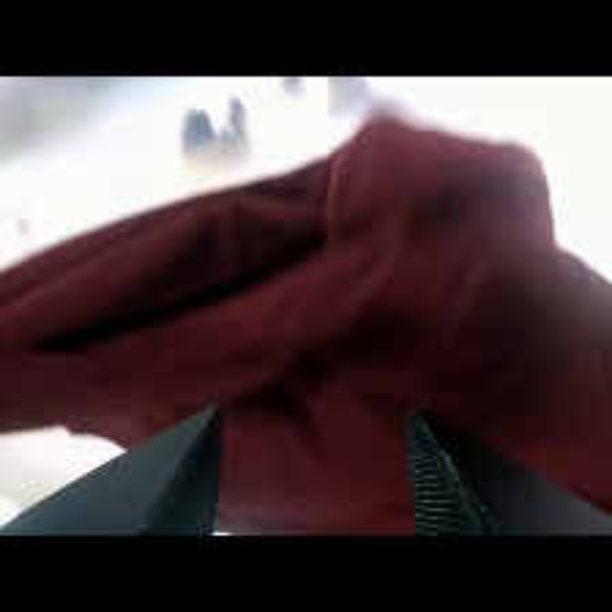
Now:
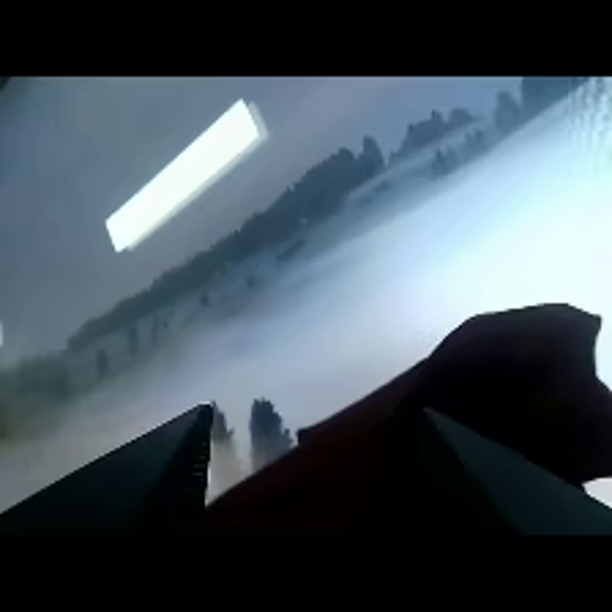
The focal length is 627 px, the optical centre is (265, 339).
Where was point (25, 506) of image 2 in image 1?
on the gripper
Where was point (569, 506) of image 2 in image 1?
on the gripper
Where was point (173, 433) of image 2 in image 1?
on the gripper
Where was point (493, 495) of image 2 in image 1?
on the gripper
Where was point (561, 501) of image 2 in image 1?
on the gripper
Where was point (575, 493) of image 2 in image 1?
on the gripper
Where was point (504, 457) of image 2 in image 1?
on the gripper
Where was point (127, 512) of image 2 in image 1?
on the gripper
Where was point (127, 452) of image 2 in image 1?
on the gripper
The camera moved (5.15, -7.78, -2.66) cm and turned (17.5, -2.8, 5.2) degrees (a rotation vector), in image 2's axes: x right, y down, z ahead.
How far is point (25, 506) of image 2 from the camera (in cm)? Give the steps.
Same point in image 1: it moves with the camera, so can't triangulate
Estimated depth ≈ 11.2 cm
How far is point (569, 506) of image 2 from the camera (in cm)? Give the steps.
Same point in image 1: it moves with the camera, so can't triangulate
Estimated depth ≈ 11.5 cm
